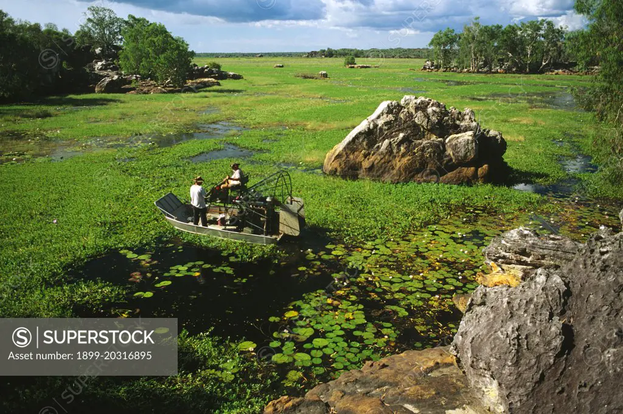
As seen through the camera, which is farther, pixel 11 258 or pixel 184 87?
pixel 184 87

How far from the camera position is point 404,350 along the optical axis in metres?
8.35

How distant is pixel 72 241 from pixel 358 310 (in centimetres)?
883

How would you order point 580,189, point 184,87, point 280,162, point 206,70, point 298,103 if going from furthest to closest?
1. point 206,70
2. point 184,87
3. point 298,103
4. point 280,162
5. point 580,189

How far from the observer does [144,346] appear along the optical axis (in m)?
8.45

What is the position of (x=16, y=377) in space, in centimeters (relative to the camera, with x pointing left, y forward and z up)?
(521, 756, -301)

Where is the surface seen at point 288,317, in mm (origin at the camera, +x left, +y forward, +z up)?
(520, 9492, -2445)

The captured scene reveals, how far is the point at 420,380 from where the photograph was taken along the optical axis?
243 inches

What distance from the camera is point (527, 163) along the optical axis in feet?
73.3

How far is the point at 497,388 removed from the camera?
17.5 ft

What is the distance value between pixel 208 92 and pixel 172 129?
27.0 meters

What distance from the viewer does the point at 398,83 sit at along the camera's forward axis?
68938mm

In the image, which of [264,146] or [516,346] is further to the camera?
[264,146]

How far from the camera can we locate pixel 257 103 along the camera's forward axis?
4659 centimetres

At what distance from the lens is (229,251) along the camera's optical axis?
12.5 metres

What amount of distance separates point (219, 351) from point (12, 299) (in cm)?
528

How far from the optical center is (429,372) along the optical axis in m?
6.38

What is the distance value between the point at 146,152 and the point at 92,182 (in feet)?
21.7

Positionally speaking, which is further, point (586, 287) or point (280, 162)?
point (280, 162)

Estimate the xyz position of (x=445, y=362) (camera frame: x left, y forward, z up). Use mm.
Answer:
(-2054, 6547, -2376)

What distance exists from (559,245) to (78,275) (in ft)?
37.3

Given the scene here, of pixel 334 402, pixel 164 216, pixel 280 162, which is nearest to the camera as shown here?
pixel 334 402

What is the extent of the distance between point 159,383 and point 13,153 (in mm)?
22262
